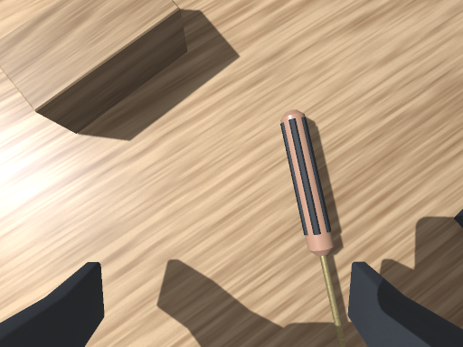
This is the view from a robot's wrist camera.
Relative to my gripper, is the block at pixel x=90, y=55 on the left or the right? left
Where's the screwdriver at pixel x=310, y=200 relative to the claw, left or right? right
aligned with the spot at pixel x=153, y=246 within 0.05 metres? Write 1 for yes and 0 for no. 1
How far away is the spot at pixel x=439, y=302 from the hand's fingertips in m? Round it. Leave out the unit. 0.11
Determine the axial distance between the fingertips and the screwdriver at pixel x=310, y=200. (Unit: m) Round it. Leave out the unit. 0.03
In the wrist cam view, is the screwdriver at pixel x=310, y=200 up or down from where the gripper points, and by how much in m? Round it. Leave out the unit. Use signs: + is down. -0.03
